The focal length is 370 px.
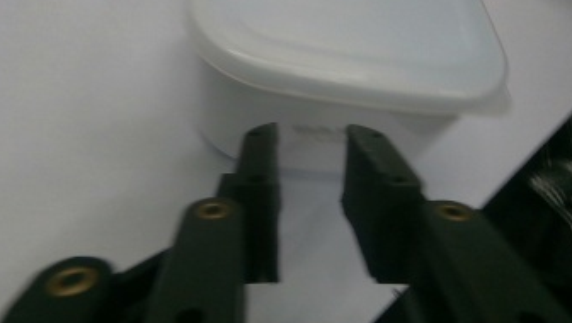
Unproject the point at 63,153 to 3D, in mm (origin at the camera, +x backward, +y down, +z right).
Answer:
(-148, -3, -89)

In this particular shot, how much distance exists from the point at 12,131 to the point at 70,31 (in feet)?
0.204

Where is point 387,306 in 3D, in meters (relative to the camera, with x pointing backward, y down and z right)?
(-0.142, 0.057, 0.039)

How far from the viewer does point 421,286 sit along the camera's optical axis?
74 mm

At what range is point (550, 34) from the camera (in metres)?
0.282

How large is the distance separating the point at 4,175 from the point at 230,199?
111mm

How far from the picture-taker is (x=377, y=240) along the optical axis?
0.083 metres

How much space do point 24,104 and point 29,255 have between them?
0.068 meters

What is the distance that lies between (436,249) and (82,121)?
149 mm

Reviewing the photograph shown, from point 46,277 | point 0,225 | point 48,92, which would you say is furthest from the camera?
point 48,92

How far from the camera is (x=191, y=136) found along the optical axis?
0.164 m

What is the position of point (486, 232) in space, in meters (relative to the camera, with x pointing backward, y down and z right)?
(-0.069, 0.013, 0.038)

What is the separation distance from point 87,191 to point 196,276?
0.104m

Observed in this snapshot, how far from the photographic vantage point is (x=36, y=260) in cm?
12.5

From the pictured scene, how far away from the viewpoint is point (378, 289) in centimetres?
14.5

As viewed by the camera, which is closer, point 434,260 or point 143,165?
point 434,260

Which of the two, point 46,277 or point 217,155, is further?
point 217,155

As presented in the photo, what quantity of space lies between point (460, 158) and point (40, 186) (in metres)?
0.192

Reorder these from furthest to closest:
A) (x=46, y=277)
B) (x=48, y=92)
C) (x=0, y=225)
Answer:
1. (x=48, y=92)
2. (x=0, y=225)
3. (x=46, y=277)

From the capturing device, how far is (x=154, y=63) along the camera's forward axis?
18.2cm

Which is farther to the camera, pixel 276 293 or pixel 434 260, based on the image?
pixel 276 293

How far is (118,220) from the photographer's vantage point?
13.9 cm

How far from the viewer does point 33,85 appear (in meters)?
0.161
